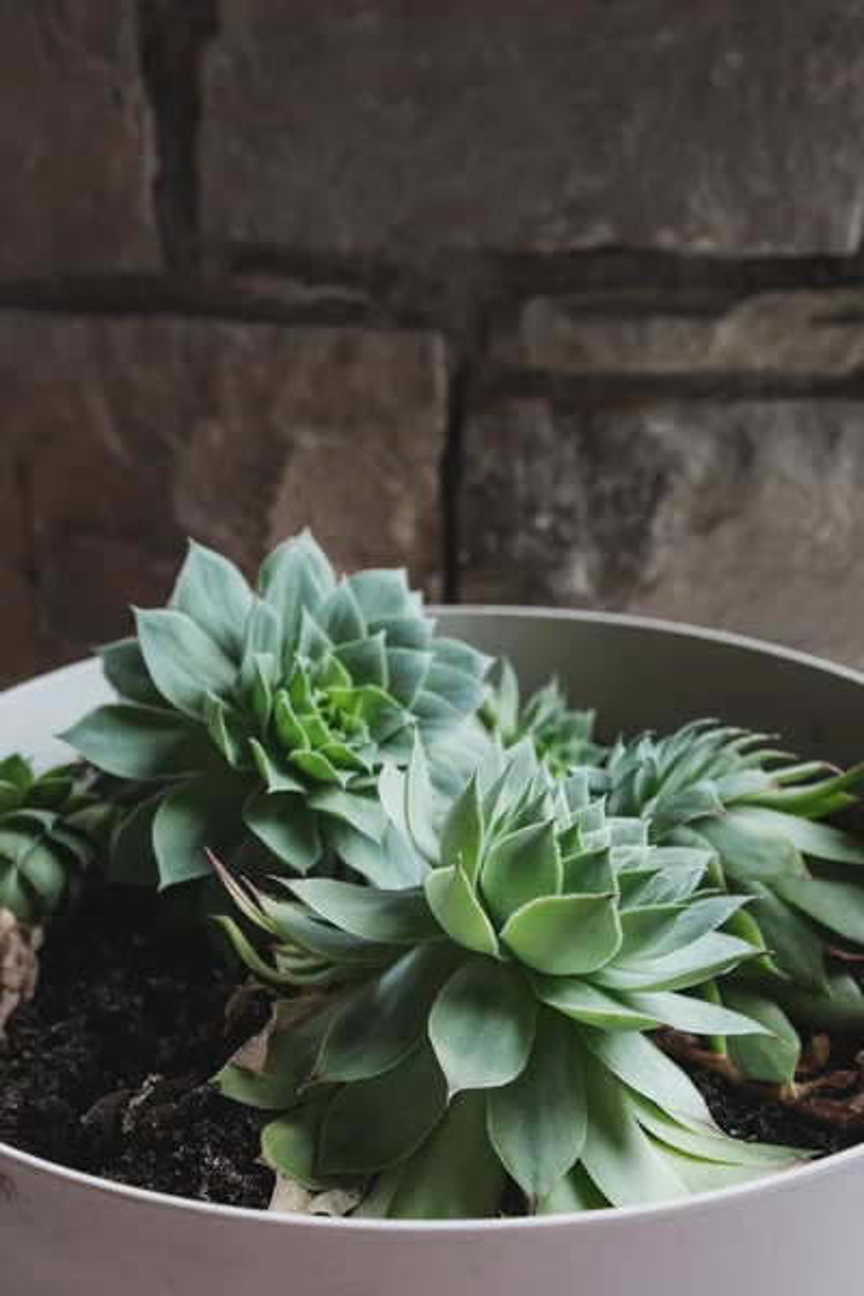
[request] Report the point-to-point distance between the surface at (387,646) and the surface at (824,973).
[reply] 5.3 inches.
[request] Report the point-to-point distance between the surface at (614,994) and the fleshy green leaf seen at (543,1111).
[reply] 1.2 inches.
[request] Report the point-to-point distance between the green succulent rosette seen at (495,1009) and the surface at (197,631).
[reply] 5.6 inches.
[request] What is the distance between the camera and the green succulent rosette seen at (495,1009)?
[reply] 16.9 inches.
[request] Tell me the distance from the viewpoint to the fleshy green leaf seen at (543,1111).
[reply] 16.7 inches.
[request] How far into the scene is the surface at (614,994), counting from the camera?
[reply] 17.4 inches.
[request] What's the depth to the surface at (824,973)?
[reply] 20.0 inches.
